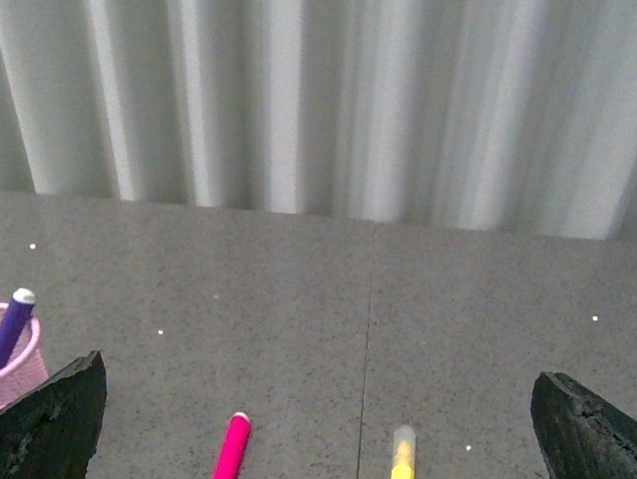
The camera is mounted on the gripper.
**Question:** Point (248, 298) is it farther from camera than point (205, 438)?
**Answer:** yes

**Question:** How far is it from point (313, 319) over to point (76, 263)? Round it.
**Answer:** about 11 inches

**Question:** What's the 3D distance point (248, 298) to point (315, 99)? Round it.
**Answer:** about 11 inches

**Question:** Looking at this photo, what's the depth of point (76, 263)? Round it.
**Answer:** about 23 inches

